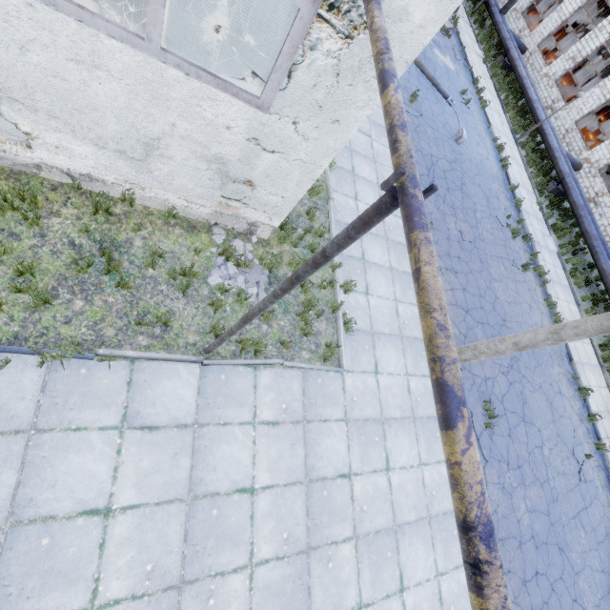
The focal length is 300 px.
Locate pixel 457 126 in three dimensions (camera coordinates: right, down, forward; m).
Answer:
(7.57, -8.84, 15.09)

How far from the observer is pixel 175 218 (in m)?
5.68

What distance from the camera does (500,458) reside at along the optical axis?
8383mm

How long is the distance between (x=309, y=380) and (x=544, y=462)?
8643 mm

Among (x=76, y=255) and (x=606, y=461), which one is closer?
(x=76, y=255)

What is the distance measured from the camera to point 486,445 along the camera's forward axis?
26.9 feet

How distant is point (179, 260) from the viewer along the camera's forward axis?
5.59m

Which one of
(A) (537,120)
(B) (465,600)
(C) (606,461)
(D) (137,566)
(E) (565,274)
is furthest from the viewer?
(A) (537,120)

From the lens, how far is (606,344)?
14.7 m

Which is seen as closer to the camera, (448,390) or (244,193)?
(448,390)

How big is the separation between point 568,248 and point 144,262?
70.2 feet

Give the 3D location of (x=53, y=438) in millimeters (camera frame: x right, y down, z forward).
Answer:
(-3252, 1734, 3949)

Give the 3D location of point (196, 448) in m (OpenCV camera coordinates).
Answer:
(-1.68, 2.23, 4.74)

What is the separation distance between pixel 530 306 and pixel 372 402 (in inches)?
390

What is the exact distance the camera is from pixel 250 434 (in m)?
5.21

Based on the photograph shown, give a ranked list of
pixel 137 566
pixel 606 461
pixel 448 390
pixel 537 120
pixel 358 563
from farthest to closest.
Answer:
pixel 537 120, pixel 606 461, pixel 358 563, pixel 137 566, pixel 448 390

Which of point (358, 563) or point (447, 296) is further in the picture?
point (447, 296)

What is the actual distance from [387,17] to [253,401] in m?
5.48

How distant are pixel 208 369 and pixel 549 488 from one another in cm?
1065

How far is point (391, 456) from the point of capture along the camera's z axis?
6.55m

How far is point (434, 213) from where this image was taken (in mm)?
10977

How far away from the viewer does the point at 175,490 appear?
4.42 metres

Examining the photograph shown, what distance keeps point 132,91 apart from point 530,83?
29.4 meters
